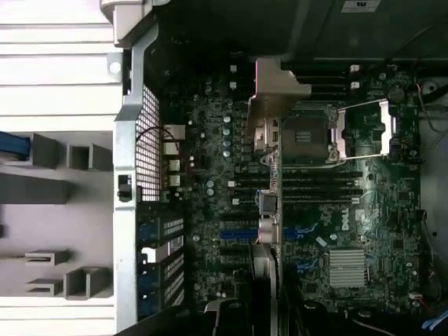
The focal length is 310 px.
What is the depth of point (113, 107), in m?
0.40
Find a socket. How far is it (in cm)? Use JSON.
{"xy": [310, 133], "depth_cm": 37.1}
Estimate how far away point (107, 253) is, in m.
0.39
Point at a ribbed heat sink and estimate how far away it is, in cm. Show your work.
Location: (348, 267)
Edge pixels: (347, 249), (347, 287)
Apparent span = 287 - 249 = 38 px
Physical span ≈ 4.5 cm
Distance = focal length · physical span / apparent span = 310 · 4.5 / 38 = 36.7 cm
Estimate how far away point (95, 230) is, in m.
0.39
